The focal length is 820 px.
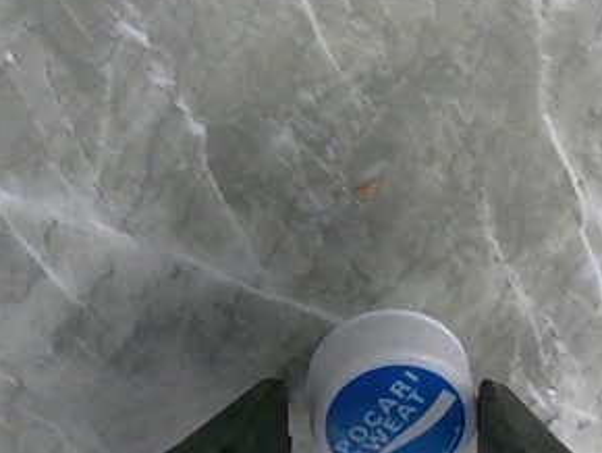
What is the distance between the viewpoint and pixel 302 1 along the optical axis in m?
0.127

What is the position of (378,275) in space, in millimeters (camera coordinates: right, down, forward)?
(14, 9, 143)

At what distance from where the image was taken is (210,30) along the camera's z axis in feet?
0.421

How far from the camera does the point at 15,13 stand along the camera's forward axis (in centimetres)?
12.8

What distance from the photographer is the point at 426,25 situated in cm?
12.8

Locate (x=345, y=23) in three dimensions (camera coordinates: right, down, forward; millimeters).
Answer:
(7, -31, 128)

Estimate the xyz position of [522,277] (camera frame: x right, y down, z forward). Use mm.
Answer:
(40, 9, 143)

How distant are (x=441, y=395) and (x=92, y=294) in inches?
2.44

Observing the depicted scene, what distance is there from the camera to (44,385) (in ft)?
0.496

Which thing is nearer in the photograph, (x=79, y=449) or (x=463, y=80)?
(x=463, y=80)

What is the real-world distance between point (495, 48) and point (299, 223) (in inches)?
1.68

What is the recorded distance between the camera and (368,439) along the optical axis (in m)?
0.137

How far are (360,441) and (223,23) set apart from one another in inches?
2.78

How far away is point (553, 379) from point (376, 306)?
0.125ft

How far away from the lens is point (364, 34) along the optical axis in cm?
12.8

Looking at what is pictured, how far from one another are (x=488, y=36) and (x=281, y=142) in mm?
37

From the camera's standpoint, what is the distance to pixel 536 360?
0.149 m

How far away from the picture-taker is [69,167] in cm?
13.6

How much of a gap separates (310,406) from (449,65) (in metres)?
0.062
